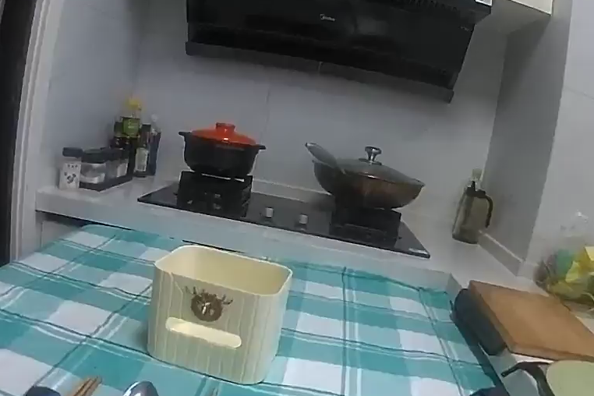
what length is the black pot at (x=225, y=153)
Answer in a sentence.
That's around 0.21 m.
Checking: how far is the stove at (x=203, y=195) from my camera right now? Answer in a sentence.
The depth is 1.30 m.
